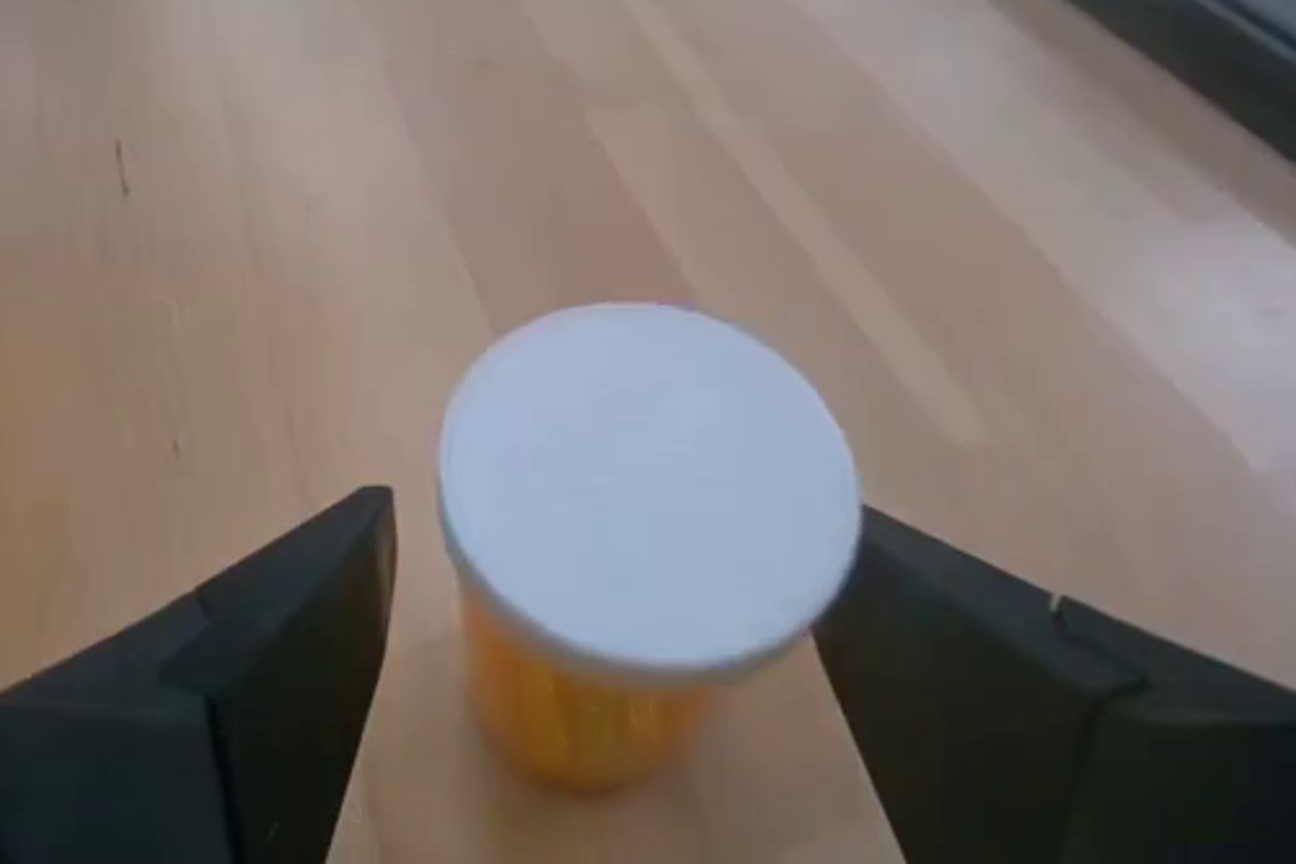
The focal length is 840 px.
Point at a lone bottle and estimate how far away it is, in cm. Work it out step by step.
Location: (645, 508)
Endpoints: (456, 571), (859, 506)
Size in pixels = √((859 − 456)² + (571 − 506)²) = 408 px
Physical size ≈ 4.1 cm
Depth = focal length × physical size / size in pixels = 840 × 4.1 / 408 = 8.4 cm
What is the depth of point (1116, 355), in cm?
18.9
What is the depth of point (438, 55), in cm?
24.8
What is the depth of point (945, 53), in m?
0.264
